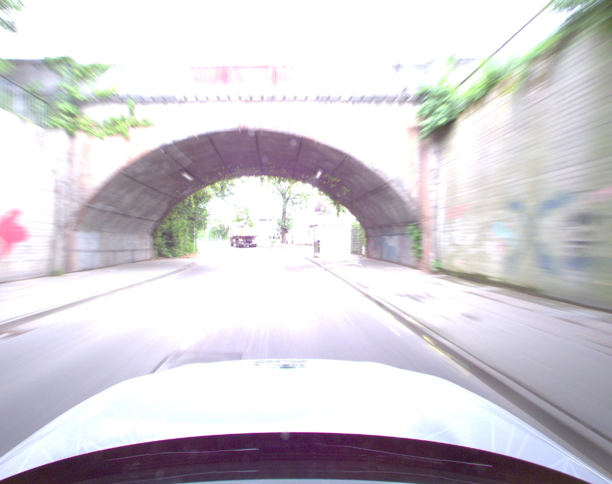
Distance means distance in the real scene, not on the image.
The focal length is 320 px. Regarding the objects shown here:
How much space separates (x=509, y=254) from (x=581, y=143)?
290 centimetres

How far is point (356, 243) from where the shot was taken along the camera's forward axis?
25.1 meters

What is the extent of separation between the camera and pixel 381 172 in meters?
12.8

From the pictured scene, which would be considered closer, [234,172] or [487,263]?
[487,263]

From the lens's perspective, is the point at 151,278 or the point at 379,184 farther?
the point at 379,184

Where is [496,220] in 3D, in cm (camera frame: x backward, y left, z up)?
(-921, -504, 57)

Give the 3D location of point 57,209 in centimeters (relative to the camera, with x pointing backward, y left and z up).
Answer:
(-1139, 942, 123)

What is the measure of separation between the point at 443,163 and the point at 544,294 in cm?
627

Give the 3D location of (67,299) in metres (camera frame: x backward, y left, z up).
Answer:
(-7.52, 5.92, -1.41)

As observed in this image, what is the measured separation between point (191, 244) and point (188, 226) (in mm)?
3238

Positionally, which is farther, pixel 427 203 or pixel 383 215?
pixel 383 215

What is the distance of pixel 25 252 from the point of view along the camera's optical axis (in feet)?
32.9

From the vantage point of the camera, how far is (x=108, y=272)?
42.8ft

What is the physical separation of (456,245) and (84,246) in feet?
47.6

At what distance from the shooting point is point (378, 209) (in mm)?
16434

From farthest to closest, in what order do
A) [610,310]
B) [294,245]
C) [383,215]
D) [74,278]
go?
1. [294,245]
2. [383,215]
3. [74,278]
4. [610,310]

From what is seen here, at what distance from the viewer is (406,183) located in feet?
42.5

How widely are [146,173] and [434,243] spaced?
12.3 meters

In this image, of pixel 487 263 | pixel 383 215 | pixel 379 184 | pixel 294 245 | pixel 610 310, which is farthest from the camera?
pixel 294 245

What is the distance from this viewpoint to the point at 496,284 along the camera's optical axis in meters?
9.10

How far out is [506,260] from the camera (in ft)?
28.9

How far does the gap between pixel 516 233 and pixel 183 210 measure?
71.7 ft

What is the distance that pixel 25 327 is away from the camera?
552 cm
